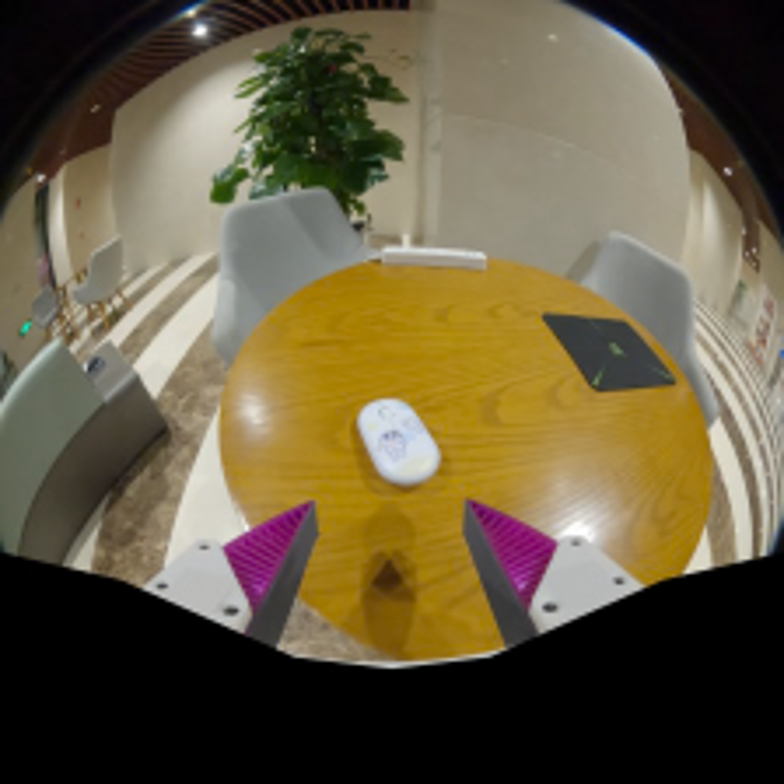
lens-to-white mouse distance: 27.6 centimetres
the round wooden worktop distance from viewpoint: 31.5 centimetres
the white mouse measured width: 5.5 centimetres
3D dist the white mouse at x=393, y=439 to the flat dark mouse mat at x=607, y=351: 40.3 centimetres
